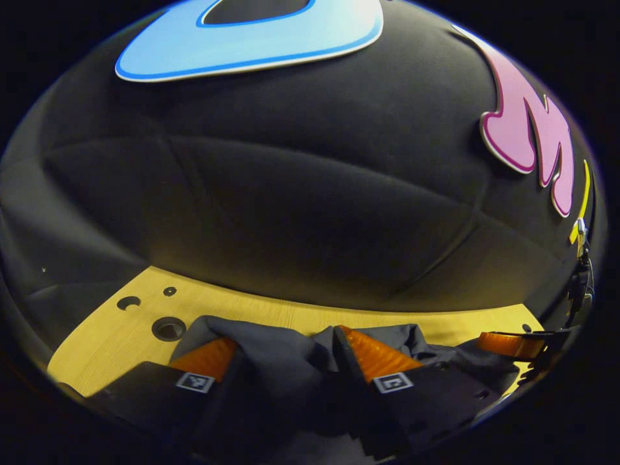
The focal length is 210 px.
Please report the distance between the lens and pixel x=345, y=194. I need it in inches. 6.9
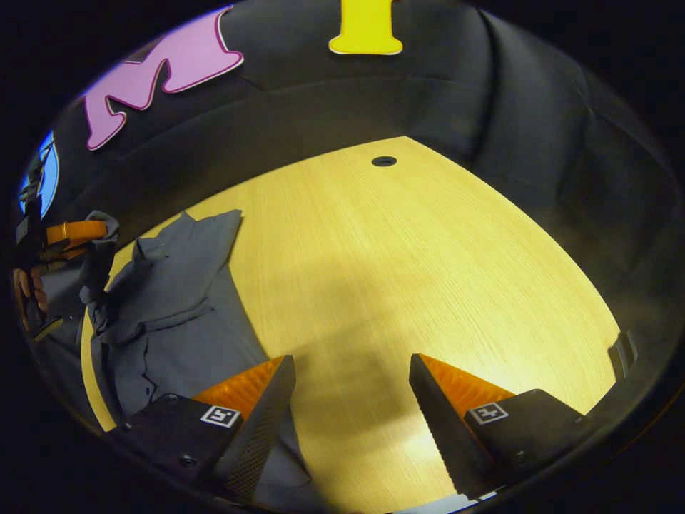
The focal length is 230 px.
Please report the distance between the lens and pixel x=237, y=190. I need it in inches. 21.0
